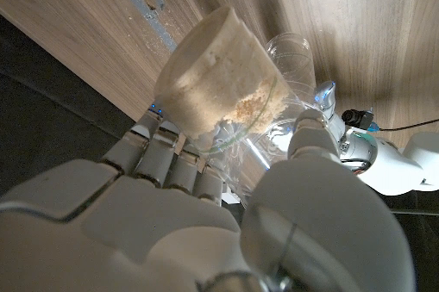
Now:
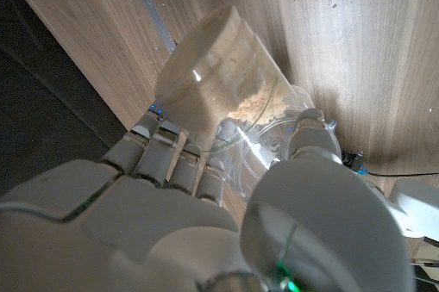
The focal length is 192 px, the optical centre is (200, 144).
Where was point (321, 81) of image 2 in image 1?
[319, 15]
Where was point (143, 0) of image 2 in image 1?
out of view
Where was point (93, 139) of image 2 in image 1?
[92, 130]
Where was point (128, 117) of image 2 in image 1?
[121, 99]
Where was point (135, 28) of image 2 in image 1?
out of view
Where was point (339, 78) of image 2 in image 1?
[340, 7]
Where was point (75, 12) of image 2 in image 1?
out of view
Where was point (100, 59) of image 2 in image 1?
[75, 44]
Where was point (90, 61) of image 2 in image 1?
[66, 48]
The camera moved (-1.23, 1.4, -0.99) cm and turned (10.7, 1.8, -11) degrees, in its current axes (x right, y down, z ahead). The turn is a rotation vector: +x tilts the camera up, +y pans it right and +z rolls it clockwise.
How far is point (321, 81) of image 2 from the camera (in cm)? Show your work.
Same point in image 1: (319, 15)
Lens distortion: small, but non-square pixels can throw off triangulation
Depth: about 35.0 cm
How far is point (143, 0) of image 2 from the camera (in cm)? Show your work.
Same point in image 1: out of view, so can't triangulate
Depth: about 34.0 cm
